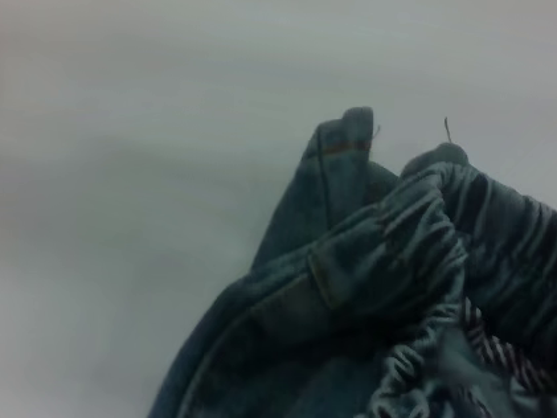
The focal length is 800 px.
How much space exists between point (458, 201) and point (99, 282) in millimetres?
117

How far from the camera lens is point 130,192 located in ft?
0.923

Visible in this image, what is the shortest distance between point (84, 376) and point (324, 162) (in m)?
0.111

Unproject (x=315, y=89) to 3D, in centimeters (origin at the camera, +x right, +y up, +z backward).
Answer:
(1.5, 5.0, -33.7)

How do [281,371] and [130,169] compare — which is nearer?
[281,371]

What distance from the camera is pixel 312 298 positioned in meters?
0.239

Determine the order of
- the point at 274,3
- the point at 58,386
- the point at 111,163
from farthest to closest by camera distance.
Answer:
1. the point at 274,3
2. the point at 111,163
3. the point at 58,386

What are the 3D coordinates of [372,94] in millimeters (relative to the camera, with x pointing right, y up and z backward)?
(40, 49, -347)

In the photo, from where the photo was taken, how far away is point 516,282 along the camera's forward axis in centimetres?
25.1

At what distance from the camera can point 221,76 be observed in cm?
32.5

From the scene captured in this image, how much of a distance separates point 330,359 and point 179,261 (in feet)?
0.211

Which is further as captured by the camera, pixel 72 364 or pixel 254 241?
pixel 254 241

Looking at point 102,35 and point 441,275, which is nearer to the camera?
point 441,275

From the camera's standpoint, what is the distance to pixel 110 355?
0.246m

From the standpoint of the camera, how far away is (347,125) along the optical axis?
0.284 m

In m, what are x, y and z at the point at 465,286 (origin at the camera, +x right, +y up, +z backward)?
(0.058, -0.024, -0.249)

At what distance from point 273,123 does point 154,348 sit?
0.362 ft

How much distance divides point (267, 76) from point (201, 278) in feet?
0.336

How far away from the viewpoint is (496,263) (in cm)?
25.2

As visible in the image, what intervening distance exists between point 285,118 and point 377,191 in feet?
0.191

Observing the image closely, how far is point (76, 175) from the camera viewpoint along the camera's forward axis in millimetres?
278

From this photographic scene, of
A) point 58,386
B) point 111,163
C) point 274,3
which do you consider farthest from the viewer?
point 274,3

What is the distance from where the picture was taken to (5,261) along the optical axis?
252mm
